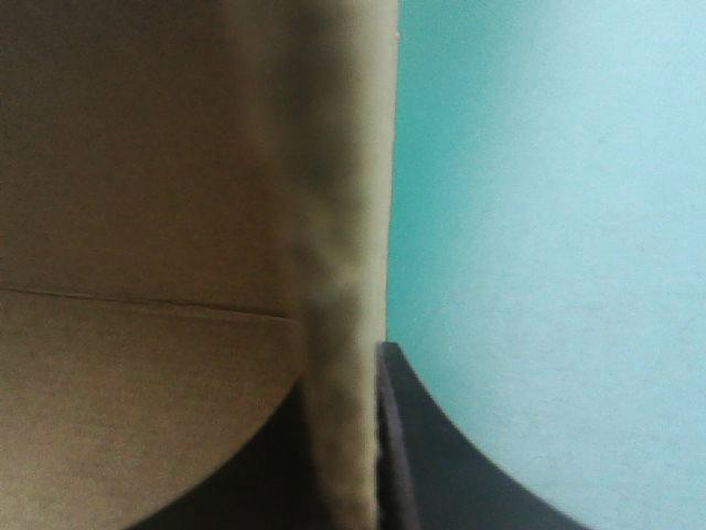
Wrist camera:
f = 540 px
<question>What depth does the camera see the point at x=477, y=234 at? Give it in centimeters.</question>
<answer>The camera is 22.4 cm from the point at x=477, y=234.</answer>
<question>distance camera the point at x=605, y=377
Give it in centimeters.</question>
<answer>About 18.8 cm from the camera.</answer>
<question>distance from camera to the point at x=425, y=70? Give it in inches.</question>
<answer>Roughly 10.8 in.</answer>
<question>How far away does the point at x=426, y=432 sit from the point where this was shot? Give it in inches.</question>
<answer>Maybe 3.3 in.</answer>
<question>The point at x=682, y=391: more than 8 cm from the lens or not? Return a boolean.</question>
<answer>true</answer>
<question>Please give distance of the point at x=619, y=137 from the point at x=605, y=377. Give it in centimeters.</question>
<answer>That's roughly 10.5 cm.</answer>
